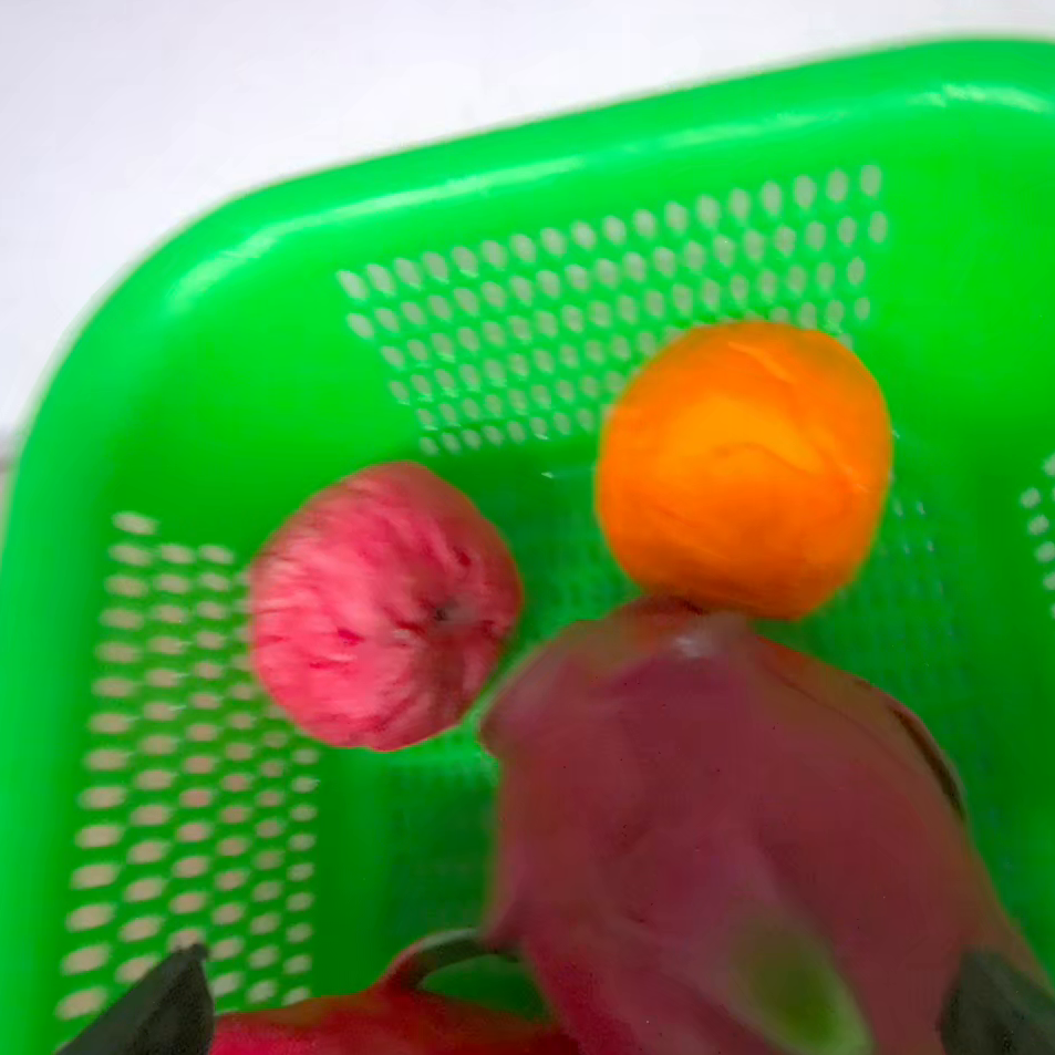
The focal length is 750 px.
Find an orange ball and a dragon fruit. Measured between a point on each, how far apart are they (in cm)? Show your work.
Orange ball: at (745, 436), depth ≈ 16.3 cm
Dragon fruit: at (745, 901), depth ≈ 11.8 cm
Difference in the image plane ≈ 7.7 cm
Depth difference = 16.3 - 11.8 = 4.5 cm
Straight-line distance = √(difference in the image plane² + depth difference²) = √(7.7² + 4.5²) = 8.9 cm
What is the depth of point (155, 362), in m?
0.18
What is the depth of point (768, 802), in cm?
12.5
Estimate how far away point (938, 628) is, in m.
0.21
